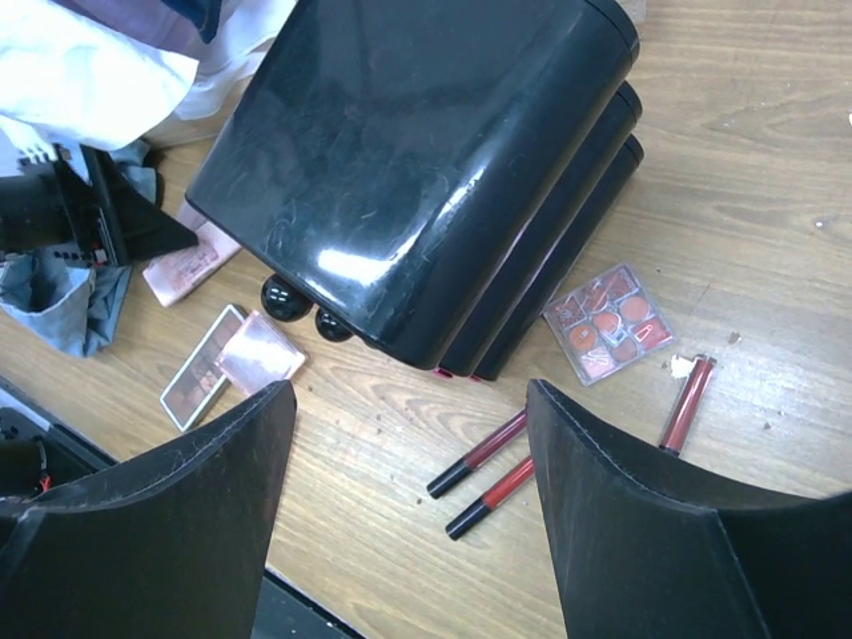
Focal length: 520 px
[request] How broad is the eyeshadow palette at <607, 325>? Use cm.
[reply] 7.0 centimeters
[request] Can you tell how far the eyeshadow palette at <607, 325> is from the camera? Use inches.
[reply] 14.8 inches
